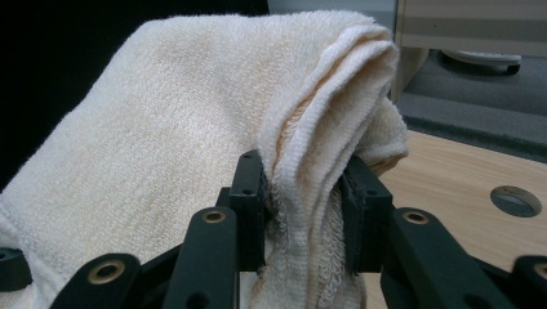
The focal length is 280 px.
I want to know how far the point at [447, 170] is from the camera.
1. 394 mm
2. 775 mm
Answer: 1
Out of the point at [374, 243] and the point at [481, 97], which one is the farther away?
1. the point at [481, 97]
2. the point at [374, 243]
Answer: 1
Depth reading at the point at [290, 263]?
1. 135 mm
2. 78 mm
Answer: 2
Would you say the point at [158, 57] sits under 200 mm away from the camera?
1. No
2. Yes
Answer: 2
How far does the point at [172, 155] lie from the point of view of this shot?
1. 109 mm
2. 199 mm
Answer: 1
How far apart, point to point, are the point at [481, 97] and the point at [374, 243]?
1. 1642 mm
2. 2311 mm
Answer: 1
